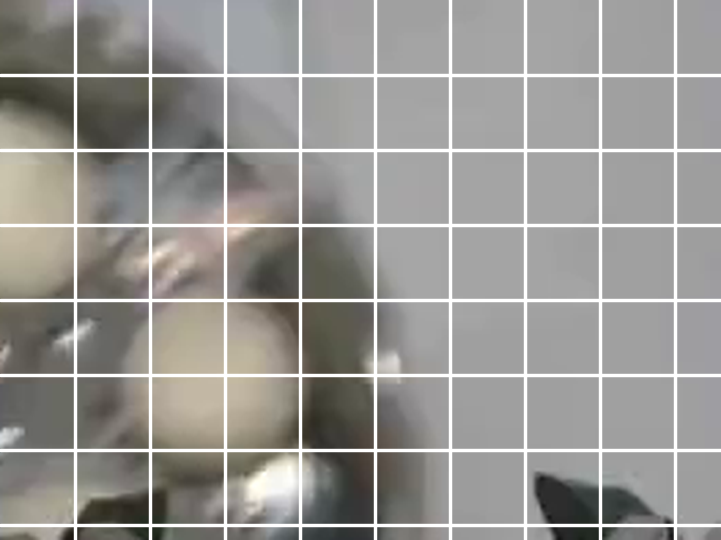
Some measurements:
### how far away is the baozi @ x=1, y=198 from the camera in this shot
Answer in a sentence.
The camera's distance to the baozi @ x=1, y=198 comes out to 28.9 centimeters.

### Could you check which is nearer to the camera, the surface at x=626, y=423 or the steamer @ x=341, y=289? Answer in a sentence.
Weighing the surface at x=626, y=423 against the steamer @ x=341, y=289 for camera distance, the nearer is the steamer @ x=341, y=289.

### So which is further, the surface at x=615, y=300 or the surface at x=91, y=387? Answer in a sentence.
Between the surface at x=615, y=300 and the surface at x=91, y=387, the one lying at greater depth is the surface at x=615, y=300.

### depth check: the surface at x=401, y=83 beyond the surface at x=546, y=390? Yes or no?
yes

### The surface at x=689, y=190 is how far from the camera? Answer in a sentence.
The surface at x=689, y=190 lies at roughly 46.4 centimeters from the camera.

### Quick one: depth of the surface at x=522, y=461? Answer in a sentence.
The camera's distance to the surface at x=522, y=461 comes out to 52.2 centimeters.

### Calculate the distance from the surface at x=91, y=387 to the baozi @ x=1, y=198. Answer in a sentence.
The surface at x=91, y=387 and the baozi @ x=1, y=198 are 8.8 centimeters apart.

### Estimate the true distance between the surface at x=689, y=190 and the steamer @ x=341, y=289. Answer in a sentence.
The surface at x=689, y=190 and the steamer @ x=341, y=289 are 21.1 centimeters apart.

